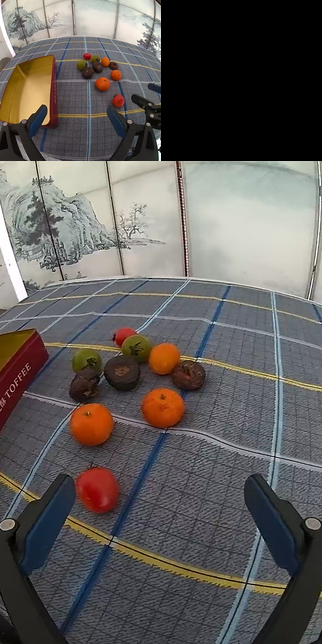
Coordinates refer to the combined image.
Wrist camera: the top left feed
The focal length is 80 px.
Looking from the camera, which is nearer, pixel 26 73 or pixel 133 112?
pixel 133 112

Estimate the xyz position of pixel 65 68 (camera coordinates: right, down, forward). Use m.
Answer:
(-0.054, -0.046, 0.276)

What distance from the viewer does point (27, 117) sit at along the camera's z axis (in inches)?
6.00

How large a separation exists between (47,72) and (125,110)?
0.287 meters

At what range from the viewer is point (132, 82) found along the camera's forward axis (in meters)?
0.233

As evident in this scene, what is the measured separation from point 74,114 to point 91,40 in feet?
1.512

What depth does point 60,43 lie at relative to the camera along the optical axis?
0.439 metres

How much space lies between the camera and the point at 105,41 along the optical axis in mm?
465

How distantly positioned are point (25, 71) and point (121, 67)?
40.8cm

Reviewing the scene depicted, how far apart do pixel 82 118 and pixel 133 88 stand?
194 millimetres

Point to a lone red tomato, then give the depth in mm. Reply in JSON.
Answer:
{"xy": [118, 100], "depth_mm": 166}

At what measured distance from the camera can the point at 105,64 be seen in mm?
268

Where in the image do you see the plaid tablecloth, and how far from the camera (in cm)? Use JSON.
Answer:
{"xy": [76, 136], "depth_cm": 13.3}

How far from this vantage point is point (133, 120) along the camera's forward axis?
0.147 meters

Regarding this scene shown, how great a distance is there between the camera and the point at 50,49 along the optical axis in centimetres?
39.1

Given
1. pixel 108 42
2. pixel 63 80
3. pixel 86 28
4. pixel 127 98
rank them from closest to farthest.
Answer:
pixel 127 98 < pixel 63 80 < pixel 108 42 < pixel 86 28

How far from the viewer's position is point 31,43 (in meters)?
0.523

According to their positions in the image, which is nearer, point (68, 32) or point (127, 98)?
point (127, 98)

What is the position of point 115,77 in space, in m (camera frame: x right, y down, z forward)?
(0.111, -0.011, 0.222)
